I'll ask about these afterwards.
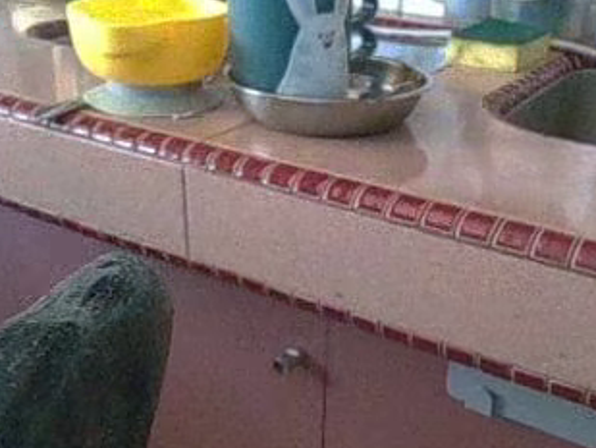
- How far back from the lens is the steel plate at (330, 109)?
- 46.9 centimeters.
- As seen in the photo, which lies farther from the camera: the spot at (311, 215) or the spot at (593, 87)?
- The spot at (593, 87).
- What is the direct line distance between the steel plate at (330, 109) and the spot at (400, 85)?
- 9.8 centimeters.
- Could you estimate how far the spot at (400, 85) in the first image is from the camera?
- 54.7 centimeters.
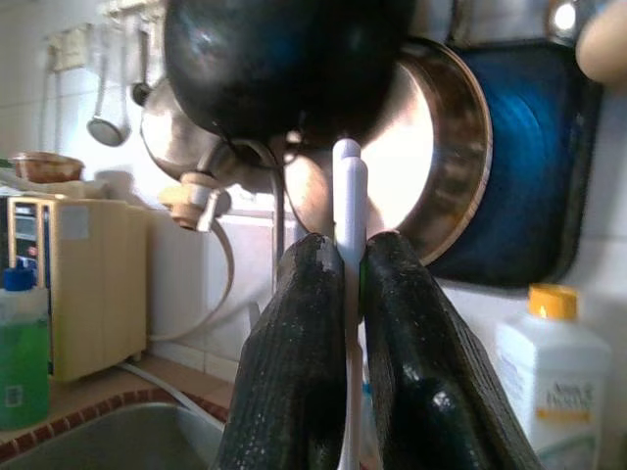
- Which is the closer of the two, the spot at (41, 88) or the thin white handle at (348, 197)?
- The thin white handle at (348, 197).
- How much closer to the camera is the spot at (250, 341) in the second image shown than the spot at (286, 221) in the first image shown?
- 37.1 centimeters.
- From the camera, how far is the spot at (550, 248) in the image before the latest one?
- 35.8 centimeters.
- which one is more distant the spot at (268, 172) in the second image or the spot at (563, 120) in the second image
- The spot at (268, 172) in the second image.
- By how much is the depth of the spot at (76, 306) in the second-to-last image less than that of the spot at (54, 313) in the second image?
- 45.8 centimeters.
